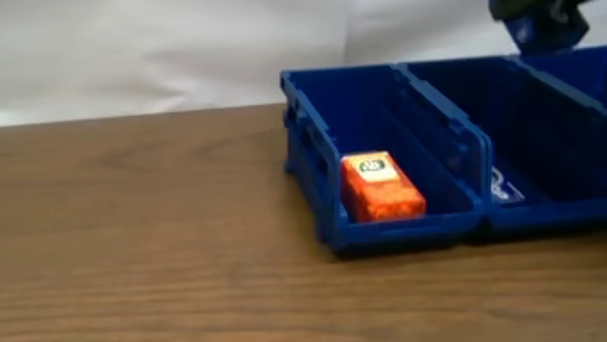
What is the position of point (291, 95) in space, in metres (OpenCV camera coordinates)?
(-0.012, -0.058, 0.455)

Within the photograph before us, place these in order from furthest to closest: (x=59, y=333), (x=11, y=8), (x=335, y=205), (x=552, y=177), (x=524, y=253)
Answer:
(x=11, y=8) → (x=552, y=177) → (x=524, y=253) → (x=335, y=205) → (x=59, y=333)

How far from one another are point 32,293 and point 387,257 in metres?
0.240

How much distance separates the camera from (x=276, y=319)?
0.350 m

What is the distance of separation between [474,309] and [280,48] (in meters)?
0.338

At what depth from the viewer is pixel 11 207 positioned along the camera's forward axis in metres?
0.439

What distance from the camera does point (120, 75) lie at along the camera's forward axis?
0.574 m

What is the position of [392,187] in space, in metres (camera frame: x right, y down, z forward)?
(0.058, 0.012, 0.407)

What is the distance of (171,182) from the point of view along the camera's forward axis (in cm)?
48.5

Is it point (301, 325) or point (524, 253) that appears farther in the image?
point (524, 253)

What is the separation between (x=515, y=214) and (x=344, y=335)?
0.146 meters

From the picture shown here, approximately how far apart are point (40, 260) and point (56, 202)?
79 mm

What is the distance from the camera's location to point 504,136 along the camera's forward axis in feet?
1.731

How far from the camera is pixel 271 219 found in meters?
0.443

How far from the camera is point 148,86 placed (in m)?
0.587

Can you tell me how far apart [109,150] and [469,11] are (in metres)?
0.394

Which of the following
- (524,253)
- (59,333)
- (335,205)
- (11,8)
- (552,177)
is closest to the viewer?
(59,333)

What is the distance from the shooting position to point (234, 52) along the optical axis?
1.945ft

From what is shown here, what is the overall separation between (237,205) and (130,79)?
21.3 cm

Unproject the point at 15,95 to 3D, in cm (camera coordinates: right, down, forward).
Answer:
(-29.5, -7.9, 55.5)

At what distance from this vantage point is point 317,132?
39.8 cm

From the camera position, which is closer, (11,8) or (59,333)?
(59,333)

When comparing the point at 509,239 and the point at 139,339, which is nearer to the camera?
the point at 139,339
